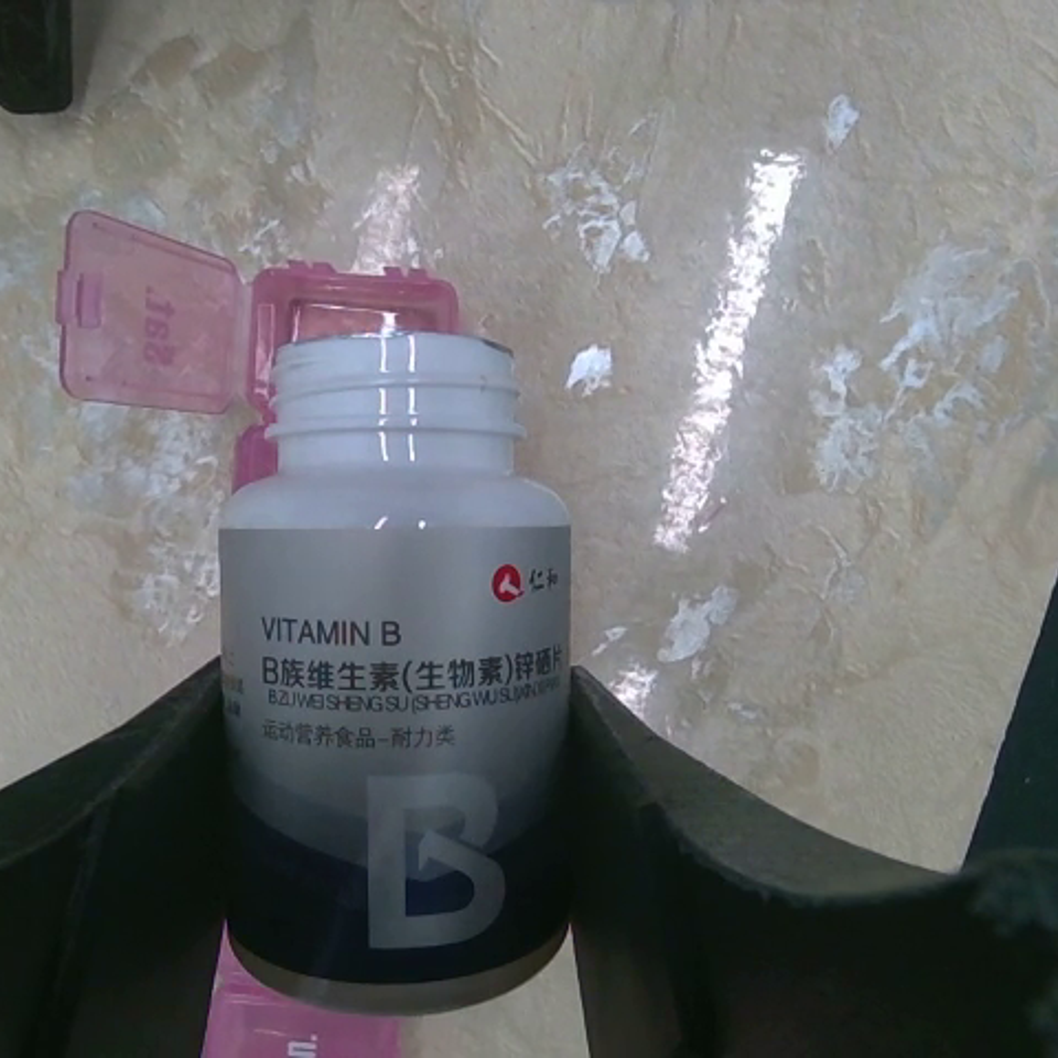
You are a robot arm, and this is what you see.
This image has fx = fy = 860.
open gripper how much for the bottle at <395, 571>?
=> Roughly 4.7 centimeters.
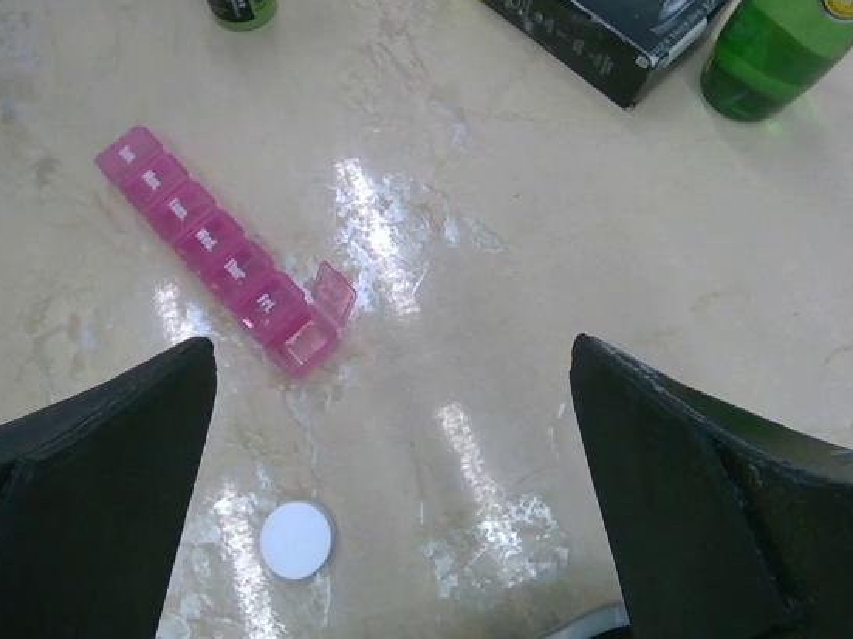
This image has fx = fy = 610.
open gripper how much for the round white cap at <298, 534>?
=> Roughly 3.8 centimeters.
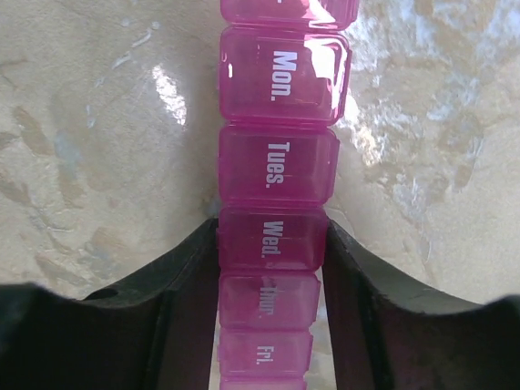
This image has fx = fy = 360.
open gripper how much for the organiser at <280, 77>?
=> Roughly 2.7 centimeters.
